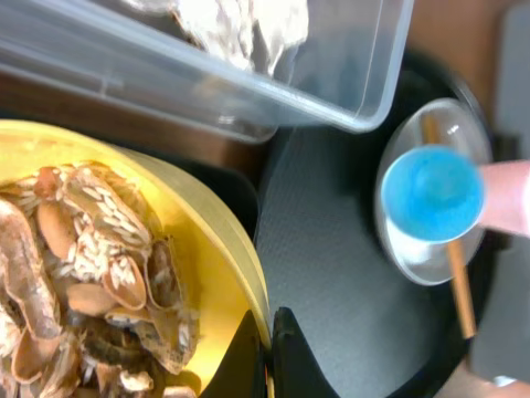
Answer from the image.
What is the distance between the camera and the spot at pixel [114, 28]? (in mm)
120 mm
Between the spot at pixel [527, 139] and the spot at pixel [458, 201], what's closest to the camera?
The spot at pixel [458, 201]
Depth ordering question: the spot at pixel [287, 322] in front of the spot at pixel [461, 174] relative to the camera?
Yes
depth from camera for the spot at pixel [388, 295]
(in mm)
356 mm
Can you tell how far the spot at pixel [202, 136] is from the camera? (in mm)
240 mm
